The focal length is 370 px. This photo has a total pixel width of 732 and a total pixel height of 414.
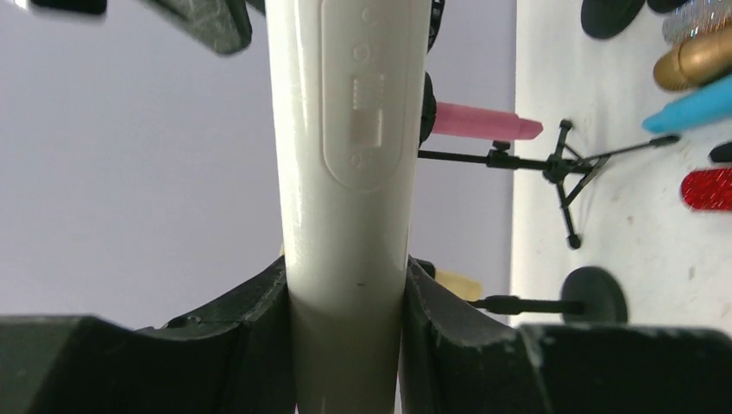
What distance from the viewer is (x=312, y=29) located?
0.066 m

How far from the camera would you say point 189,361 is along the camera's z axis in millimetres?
49

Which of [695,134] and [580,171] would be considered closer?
[695,134]

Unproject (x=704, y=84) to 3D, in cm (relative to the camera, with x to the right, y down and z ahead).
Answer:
(31.6, -11.7, 34.2)

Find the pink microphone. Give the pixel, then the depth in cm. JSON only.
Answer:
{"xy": [482, 121], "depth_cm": 39.4}

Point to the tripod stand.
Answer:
[565,177]

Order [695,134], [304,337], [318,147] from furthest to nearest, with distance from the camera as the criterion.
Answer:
1. [695,134]
2. [304,337]
3. [318,147]

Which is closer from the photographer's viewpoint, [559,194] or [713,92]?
[713,92]

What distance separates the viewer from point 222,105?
65.8 centimetres

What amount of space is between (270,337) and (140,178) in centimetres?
65.7

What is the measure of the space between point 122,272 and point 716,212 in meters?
0.787

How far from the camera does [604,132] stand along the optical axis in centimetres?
49.4

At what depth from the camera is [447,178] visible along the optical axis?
0.730 meters

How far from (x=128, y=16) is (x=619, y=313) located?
0.870 m

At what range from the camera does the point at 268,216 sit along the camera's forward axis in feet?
2.164

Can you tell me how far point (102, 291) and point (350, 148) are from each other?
0.703 meters

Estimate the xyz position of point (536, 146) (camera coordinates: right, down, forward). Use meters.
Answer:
(0.303, -0.115, 0.654)

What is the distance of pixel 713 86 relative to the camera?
0.329 meters

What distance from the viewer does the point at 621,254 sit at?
449mm
